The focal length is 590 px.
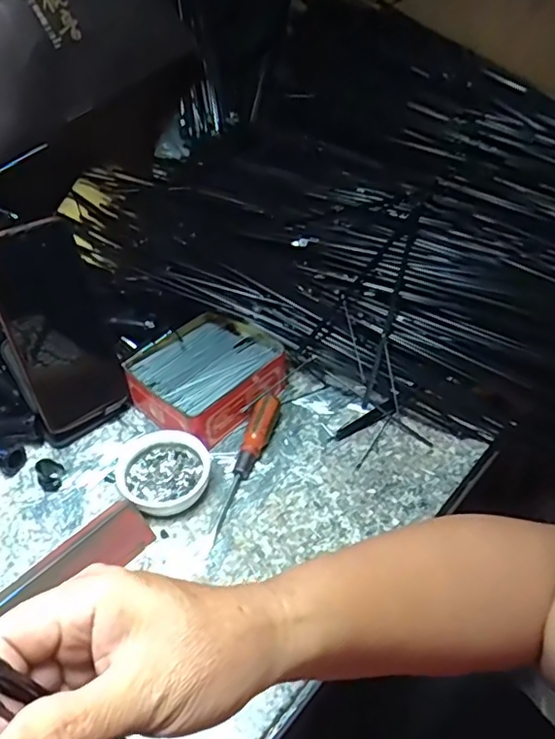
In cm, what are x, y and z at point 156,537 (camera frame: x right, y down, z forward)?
(-9.3, 12.9, 45.2)

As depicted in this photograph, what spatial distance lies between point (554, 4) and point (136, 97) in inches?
18.37

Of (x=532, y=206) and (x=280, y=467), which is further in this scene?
(x=532, y=206)

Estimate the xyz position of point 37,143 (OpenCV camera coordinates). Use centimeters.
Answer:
(-24.2, -22.8, 59.4)

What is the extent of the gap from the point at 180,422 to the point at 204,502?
69 millimetres

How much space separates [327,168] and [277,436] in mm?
312

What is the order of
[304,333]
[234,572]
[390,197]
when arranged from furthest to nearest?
[390,197], [304,333], [234,572]

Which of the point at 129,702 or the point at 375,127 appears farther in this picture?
the point at 375,127

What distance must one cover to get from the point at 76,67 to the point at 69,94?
1.13 inches

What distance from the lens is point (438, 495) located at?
48.0cm

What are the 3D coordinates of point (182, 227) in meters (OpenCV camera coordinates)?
(-0.100, -0.151, 0.626)

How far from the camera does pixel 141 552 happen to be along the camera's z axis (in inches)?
17.50

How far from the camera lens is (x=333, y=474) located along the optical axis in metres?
0.498

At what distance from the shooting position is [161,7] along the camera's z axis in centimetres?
69.9

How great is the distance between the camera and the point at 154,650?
21.5 centimetres

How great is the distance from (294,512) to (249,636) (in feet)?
0.785

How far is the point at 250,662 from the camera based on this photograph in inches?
9.02

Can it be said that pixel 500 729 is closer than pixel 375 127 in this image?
Yes

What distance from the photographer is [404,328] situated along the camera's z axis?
0.558 metres

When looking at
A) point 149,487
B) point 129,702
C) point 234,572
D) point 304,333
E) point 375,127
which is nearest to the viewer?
point 129,702

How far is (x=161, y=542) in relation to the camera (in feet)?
1.475

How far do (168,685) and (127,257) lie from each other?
46.6 centimetres

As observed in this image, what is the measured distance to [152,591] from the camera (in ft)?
0.743
